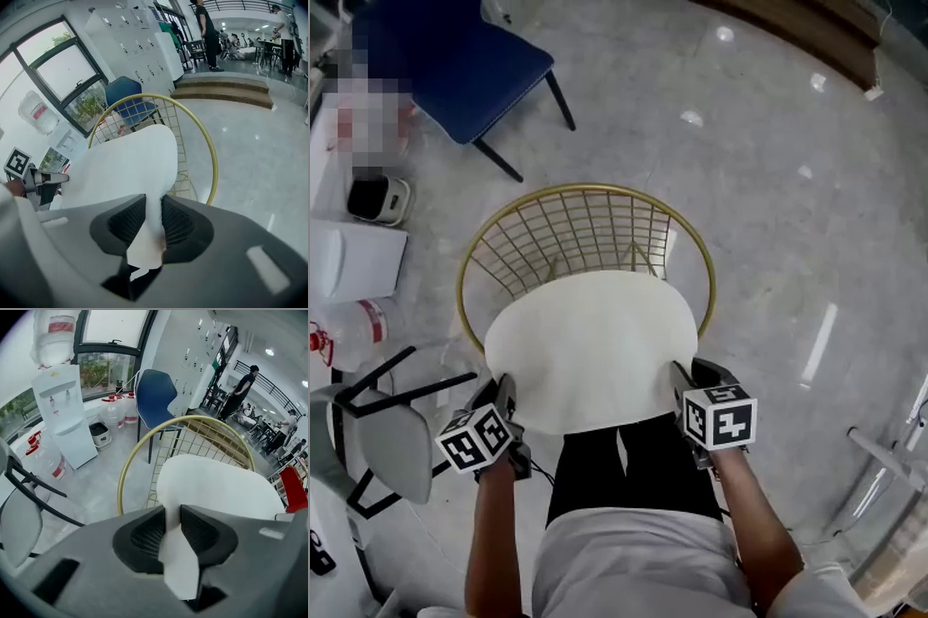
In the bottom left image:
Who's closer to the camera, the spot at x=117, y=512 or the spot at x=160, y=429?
The spot at x=160, y=429, it seems.

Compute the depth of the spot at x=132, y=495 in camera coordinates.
Estimated at 0.791 m.

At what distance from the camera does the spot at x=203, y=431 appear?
I'd say 1.566 m.

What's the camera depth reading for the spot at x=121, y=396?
The depth is 0.926 m.

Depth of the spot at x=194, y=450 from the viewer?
Close to 1.309 m.

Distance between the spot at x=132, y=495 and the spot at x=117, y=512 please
It comes to 0.192 m.

